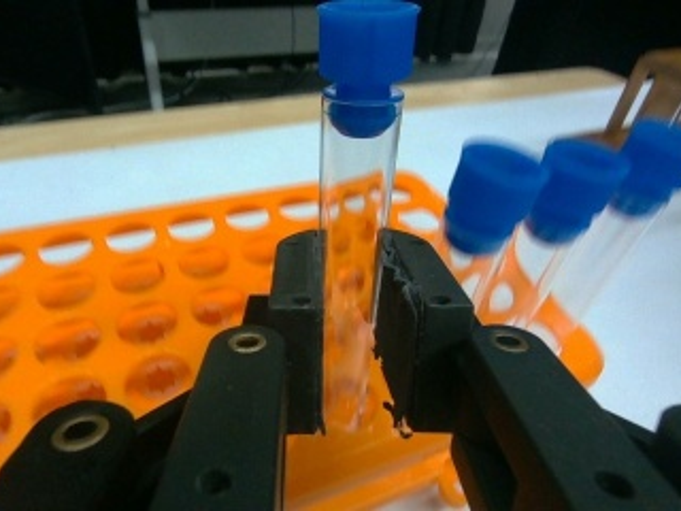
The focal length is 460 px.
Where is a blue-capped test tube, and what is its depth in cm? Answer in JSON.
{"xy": [367, 28], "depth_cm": 5.9}
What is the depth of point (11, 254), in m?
0.166
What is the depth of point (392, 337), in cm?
8.6
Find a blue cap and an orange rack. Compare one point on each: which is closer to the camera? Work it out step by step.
Blue cap: at (499, 177), depth ~ 8.2 cm
Orange rack: at (20, 322), depth ~ 13.9 cm
Compare the depths: 8.2 < 13.9
Closer to the camera: blue cap
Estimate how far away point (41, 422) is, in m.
0.060
